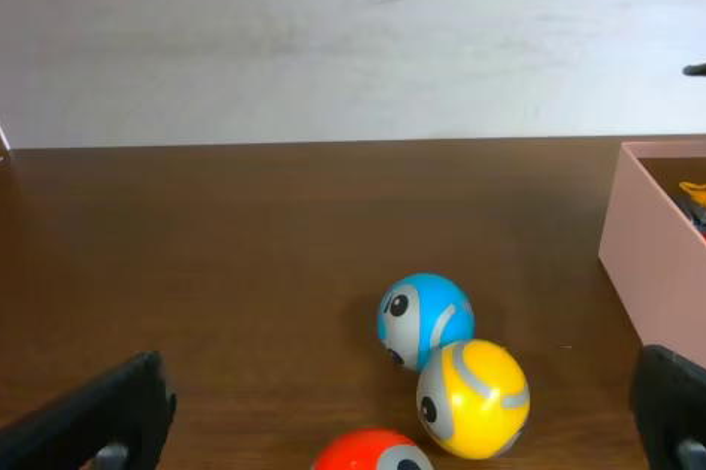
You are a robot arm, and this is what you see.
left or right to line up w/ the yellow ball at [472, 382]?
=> right
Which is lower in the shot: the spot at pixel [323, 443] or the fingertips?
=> the spot at pixel [323, 443]
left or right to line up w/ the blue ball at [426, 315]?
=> right
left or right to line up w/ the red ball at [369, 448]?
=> left
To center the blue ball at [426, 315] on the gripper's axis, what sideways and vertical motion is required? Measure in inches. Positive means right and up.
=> (0.5, -4.2)
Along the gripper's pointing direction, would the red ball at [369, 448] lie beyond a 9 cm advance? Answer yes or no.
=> no
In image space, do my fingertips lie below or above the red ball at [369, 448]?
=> above
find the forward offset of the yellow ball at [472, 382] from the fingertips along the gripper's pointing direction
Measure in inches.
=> 4.0
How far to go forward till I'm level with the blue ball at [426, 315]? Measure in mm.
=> 150
